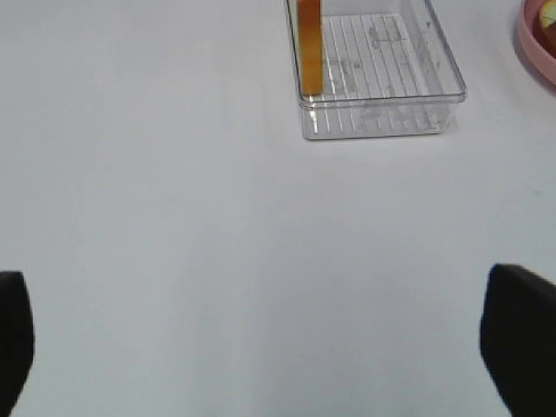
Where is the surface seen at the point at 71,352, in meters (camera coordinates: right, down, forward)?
(-0.133, 0.092, 0.368)

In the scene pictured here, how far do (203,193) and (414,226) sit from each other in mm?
164

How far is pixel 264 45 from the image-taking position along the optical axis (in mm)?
552

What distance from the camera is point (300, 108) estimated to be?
0.502 metres

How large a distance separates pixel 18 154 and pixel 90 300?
0.159 meters

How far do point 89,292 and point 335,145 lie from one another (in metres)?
0.227

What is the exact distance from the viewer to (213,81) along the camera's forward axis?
20.49 inches

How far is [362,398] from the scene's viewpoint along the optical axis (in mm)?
355

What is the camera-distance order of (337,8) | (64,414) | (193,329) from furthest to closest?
(337,8), (193,329), (64,414)

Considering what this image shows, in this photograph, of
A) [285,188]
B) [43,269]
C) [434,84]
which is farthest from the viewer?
[434,84]

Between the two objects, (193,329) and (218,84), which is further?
(218,84)

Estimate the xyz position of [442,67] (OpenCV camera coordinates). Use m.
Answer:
(0.141, -0.121, 0.482)

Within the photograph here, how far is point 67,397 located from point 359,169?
0.267 m

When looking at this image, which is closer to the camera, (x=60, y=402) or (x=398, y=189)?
(x=60, y=402)

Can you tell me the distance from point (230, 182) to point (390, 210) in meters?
0.126

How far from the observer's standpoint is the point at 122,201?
43.8 cm

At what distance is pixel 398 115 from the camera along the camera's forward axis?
1.528 feet

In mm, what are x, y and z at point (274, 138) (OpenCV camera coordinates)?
(-3, -60, 479)

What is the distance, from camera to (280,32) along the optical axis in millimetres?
564

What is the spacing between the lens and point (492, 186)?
0.452 m

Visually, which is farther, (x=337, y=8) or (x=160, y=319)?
(x=337, y=8)

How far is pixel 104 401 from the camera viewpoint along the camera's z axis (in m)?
0.351

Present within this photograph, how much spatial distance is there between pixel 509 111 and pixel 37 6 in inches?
19.30
